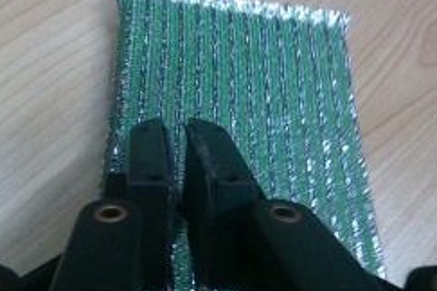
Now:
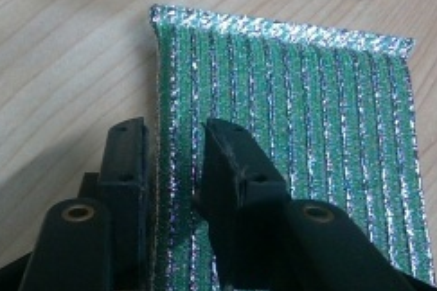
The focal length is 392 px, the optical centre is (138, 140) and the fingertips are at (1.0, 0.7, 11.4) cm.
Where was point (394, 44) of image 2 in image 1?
[332, 16]
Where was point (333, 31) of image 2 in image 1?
[277, 5]
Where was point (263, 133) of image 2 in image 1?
[207, 96]
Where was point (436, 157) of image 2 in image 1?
[401, 124]
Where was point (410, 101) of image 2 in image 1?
[348, 69]
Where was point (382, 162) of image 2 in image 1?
[323, 130]
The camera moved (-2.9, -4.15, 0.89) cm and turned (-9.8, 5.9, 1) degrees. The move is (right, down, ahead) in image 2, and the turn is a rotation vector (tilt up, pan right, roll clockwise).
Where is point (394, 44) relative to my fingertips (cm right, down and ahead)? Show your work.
Match in image 1: (332, 16)
Lens distortion: small
Without the rotation = (332, 16) rotated by (9.8, -5.9, -1) degrees = (293, -58)
Disparity in y = -58 − 44 = -102 px
Pixels from centre = -58 − 140 = -198 px
Depth = (focal length × move down − pixels from centre × move ahead) ÷ disparity = (392 × (-4.15) − (-198) × 0.89) ÷ (-102) = (-1626.8 − (-176.22)) ÷ (-102) = -1450.58 ÷ (-102) = 14.2 cm
Right of the camera = (x − centre x) × depth ÷ focal length = (394 − 138) × 14.2 ÷ 392 = 9.3 cm
Down from the camera = (y − centre y) × depth ÷ focal length = (44 − 140) × 14.2 ÷ 392 = -3.5 cm
From the fingertips = (right, down, depth) − fingertips = (9.3, -3.5, 14.2) − (1.0, 0.7, 11.4) = (8.3, -4.2, 2.8) cm
If I closed now, would that point be between the fingertips? no
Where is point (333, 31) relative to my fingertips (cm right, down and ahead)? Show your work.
Match in image 1: (277, 5)
Lens distortion: small
Without the rotation = (277, 5) rotated by (9.8, -5.9, -1) degrees = (239, -72)
Disparity in y = -72 − 31 = -103 px
Pixels from centre = -72 − 140 = -212 px
Depth = (focal length × move down − pixels from centre × move ahead) ÷ disparity = (392 × (-4.15) − (-212) × 0.89) ÷ (-103) = (-1626.8 − (-188.68)) ÷ (-103) = -1438.12 ÷ (-103) = 14.0 cm
Right of the camera = (x − centre x) × depth ÷ focal length = (333 − 138) × 14.0 ÷ 392 = 7.0 cm
Down from the camera = (y − centre y) × depth ÷ focal length = (31 − 140) × 14.0 ÷ 392 = -3.9 cm
From the fingertips = (right, down, depth) − fingertips = (7.0, -3.9, 14.0) − (1.0, 0.7, 11.4) = (6.0, -4.6, 2.6) cm
If I closed now, would that point be between the fingertips? no
